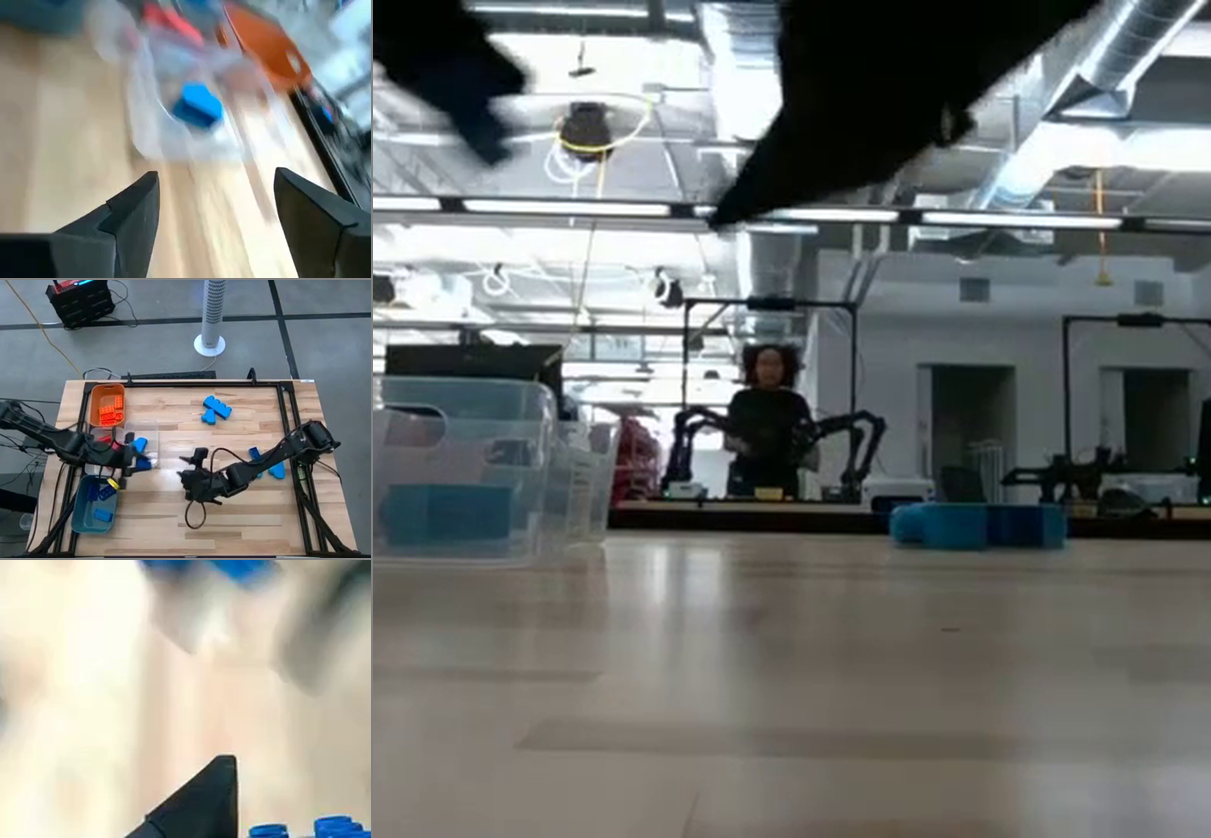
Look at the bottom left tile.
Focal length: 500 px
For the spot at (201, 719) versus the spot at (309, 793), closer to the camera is the spot at (309, 793).
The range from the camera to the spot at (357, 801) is thirty-one centimetres.
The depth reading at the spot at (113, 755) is thirty-nine centimetres.
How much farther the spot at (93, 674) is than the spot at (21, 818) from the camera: eight centimetres.
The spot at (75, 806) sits thirty-seven centimetres from the camera.
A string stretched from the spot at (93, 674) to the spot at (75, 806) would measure thirteen centimetres.
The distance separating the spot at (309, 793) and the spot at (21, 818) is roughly twenty centimetres.
